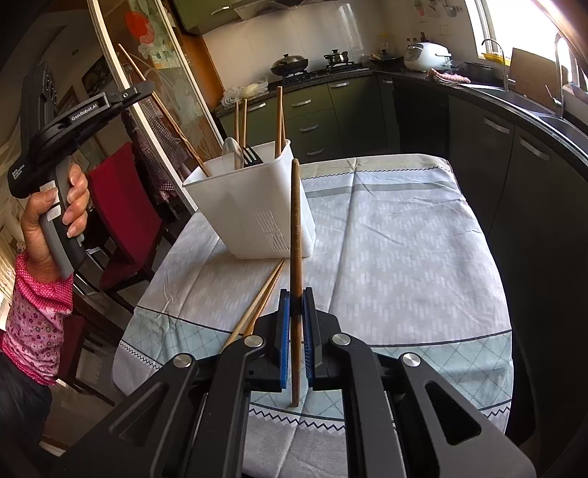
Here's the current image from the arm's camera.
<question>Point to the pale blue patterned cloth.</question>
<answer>386,257</answer>
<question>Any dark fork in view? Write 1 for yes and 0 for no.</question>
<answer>1</answer>
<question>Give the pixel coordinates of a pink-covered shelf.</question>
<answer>Not visible</answer>
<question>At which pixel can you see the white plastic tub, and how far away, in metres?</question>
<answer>257,217, 0.282 m</answer>
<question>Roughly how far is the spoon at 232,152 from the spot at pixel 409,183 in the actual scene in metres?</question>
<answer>0.313 m</answer>
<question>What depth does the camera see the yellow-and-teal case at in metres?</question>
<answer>No yellow-and-teal case in view</answer>
